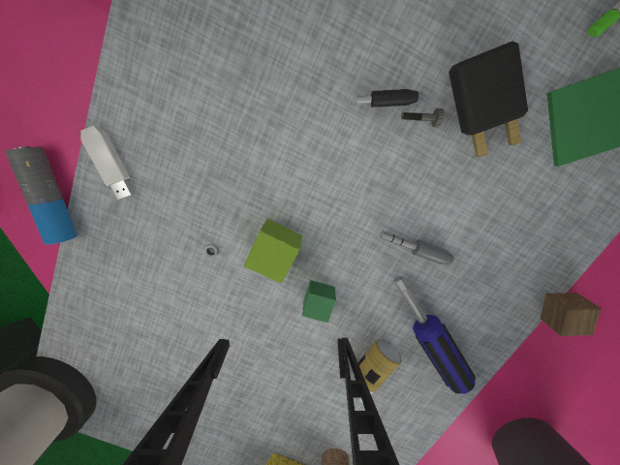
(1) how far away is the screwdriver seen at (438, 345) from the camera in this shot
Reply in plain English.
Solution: In this image, the depth of the screwdriver seen at (438, 345) is roughly 9.4 inches.
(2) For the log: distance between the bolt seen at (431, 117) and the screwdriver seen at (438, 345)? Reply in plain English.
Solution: As the crow flies, the bolt seen at (431, 117) to the screwdriver seen at (438, 345) is 6.8 inches.
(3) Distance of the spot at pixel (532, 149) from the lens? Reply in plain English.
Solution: The spot at pixel (532, 149) is at a depth of 8.3 inches.
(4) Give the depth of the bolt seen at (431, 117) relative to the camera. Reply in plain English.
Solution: The depth at the bolt seen at (431, 117) is 7.9 inches.
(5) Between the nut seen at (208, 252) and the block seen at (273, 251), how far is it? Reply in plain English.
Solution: Taking depth into account, the block seen at (273, 251) and the nut seen at (208, 252) are 2.6 inches apart.
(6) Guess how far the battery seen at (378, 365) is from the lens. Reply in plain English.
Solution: The battery seen at (378, 365) lies at roughly 9.7 inches from the camera.
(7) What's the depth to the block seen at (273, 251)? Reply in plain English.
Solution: The estimated depth of the block seen at (273, 251) from the camera is 8.3 inches.
